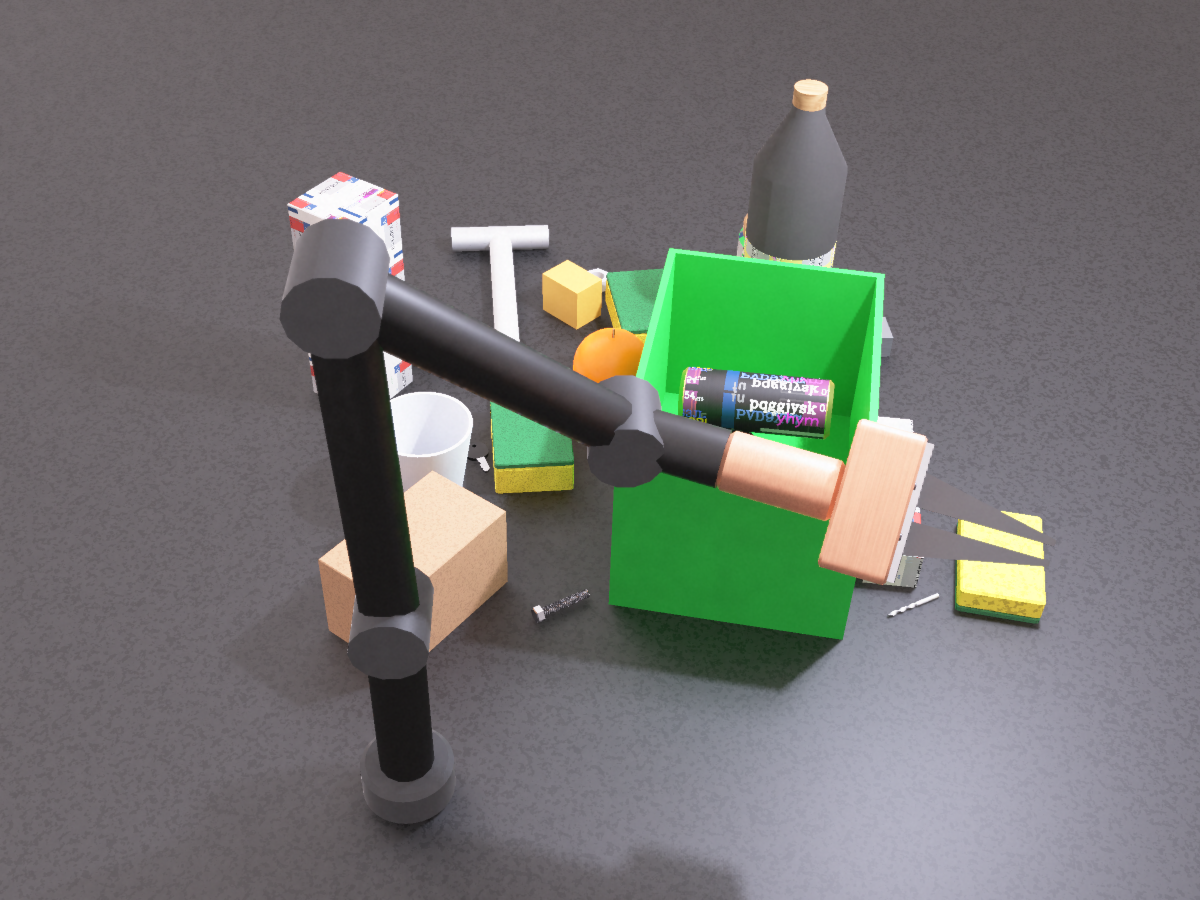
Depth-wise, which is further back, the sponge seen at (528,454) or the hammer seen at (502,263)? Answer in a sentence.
Of the sponge seen at (528,454) and the hammer seen at (502,263), the more distant from the viewpoint is the hammer.
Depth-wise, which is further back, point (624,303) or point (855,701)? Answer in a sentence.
Of point (624,303) and point (855,701), the more distant from the viewpoint is point (624,303).
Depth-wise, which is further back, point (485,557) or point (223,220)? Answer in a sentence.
Of point (485,557) and point (223,220), the more distant from the viewpoint is point (223,220).
